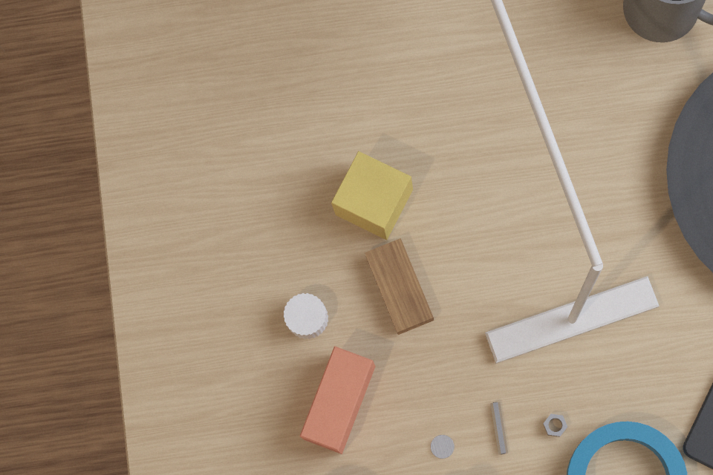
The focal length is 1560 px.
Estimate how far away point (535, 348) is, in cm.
144.0
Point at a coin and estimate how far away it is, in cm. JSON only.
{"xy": [442, 446], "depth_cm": 143.6}
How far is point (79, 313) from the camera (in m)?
2.291
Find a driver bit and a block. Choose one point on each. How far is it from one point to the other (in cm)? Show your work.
Driver bit: at (499, 427), depth ≈ 143.0 cm
Block: at (372, 195), depth ≈ 143.3 cm
Difference across the image ≈ 24.3 cm
Depth difference = 143.3 − 143.0 = 0.3 cm
Straight-line distance = √(difference across the image² + depth difference²) = √(24.3² + 0.3²) = 24.3 cm
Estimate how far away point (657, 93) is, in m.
1.491
